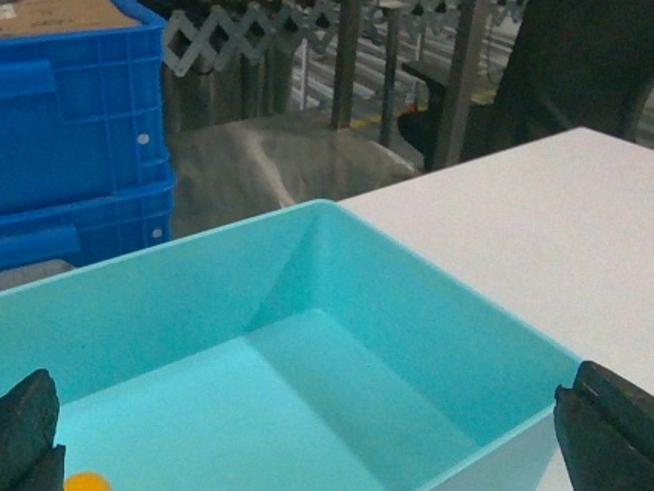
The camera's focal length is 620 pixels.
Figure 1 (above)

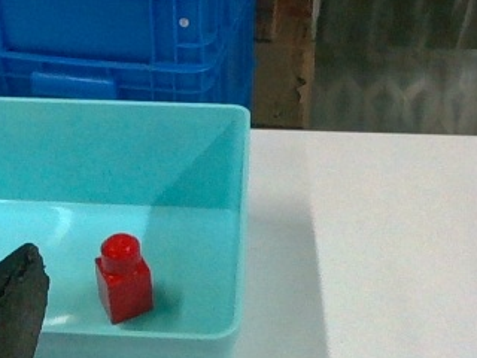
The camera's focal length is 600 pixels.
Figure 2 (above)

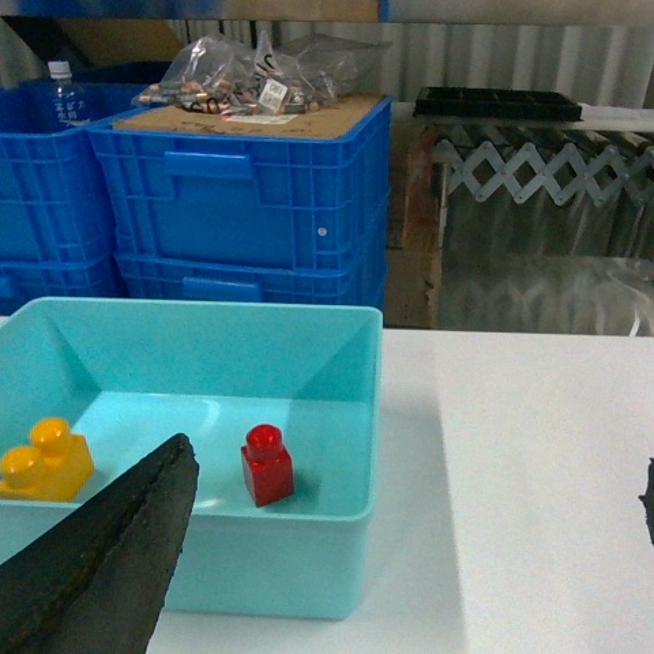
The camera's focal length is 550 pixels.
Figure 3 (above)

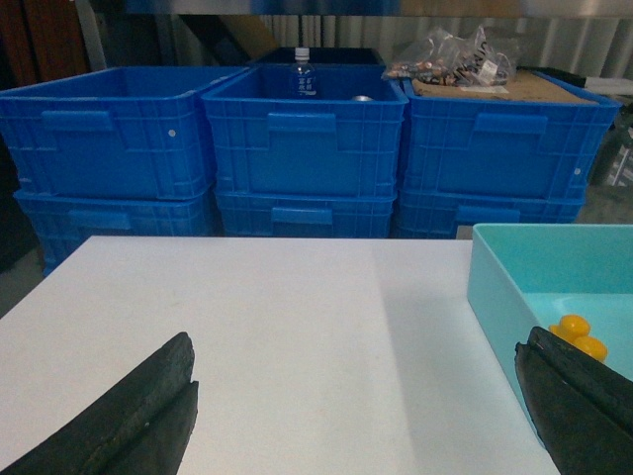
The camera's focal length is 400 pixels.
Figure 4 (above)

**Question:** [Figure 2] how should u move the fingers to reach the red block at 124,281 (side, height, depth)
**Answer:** Roughly 80 mm to the left, 205 mm down and 216 mm forward.

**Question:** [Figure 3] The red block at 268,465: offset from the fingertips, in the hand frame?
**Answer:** Should be 81 mm to the left, 204 mm down and 218 mm forward.

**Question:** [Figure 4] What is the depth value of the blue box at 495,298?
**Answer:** About 421 mm.

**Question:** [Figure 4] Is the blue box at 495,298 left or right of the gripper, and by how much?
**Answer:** Something like 170 mm to the right.

